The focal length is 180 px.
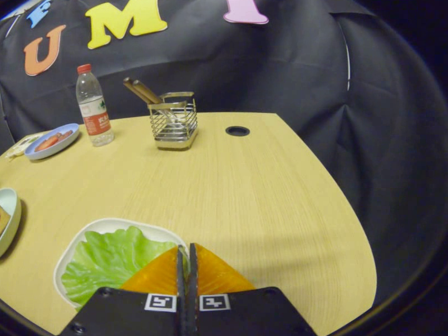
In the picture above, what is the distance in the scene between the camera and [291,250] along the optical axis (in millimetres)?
166

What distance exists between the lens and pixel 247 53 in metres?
0.532

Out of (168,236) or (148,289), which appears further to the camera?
(168,236)

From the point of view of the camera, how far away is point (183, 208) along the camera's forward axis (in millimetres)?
216

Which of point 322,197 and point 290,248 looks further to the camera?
point 322,197

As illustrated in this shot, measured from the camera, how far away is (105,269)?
116 mm

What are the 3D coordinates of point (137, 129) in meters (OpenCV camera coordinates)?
(-0.246, -0.130, 0.463)

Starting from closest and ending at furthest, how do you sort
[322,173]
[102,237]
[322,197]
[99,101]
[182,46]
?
[102,237] < [322,197] < [322,173] < [99,101] < [182,46]

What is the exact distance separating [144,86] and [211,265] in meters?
0.282

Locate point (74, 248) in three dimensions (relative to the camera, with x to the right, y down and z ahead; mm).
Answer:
(-161, 106, 127)

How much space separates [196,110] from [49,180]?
0.577m

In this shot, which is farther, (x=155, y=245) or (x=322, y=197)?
(x=322, y=197)

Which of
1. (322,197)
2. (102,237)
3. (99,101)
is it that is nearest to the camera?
(102,237)

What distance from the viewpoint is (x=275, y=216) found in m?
0.209

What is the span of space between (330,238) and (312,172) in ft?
0.481

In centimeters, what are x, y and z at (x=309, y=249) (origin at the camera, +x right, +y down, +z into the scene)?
(10.2, 10.3, 16.4)

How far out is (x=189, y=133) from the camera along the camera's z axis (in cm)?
35.2

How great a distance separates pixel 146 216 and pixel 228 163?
0.168 meters

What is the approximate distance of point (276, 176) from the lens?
11.02 inches

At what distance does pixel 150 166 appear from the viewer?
0.979 feet

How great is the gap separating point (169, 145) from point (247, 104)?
0.450m

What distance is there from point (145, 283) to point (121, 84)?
75.6 cm

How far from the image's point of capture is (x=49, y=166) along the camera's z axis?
0.285 m
